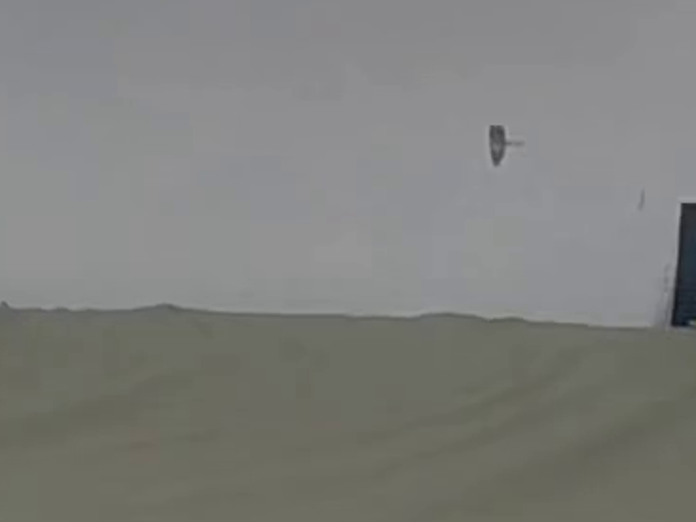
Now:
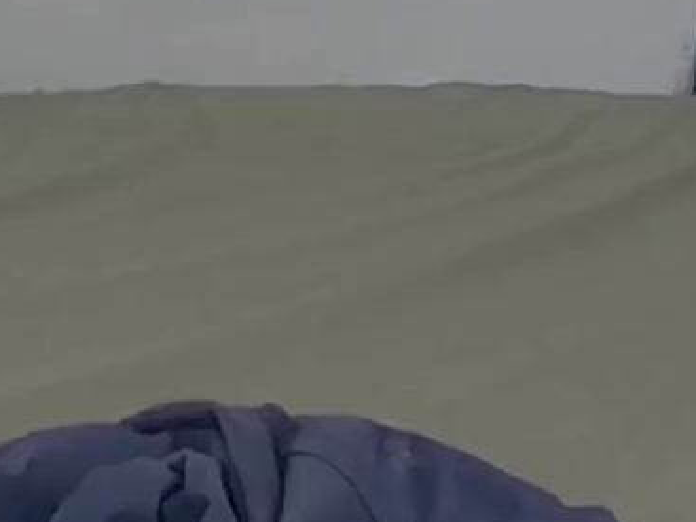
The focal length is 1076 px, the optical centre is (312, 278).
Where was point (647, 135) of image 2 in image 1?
[627, 373]
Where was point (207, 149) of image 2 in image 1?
[221, 379]
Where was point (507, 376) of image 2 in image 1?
out of view
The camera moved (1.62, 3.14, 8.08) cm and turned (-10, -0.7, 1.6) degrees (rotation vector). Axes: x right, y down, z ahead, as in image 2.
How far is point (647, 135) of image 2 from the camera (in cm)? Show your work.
Same point in image 1: (627, 373)
Lens distortion: too large to triangulate
Depth by eye ~ 89.0 cm
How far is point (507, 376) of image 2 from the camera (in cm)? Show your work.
Same point in image 1: out of view, so can't triangulate
Depth by eye ~ 53.8 cm
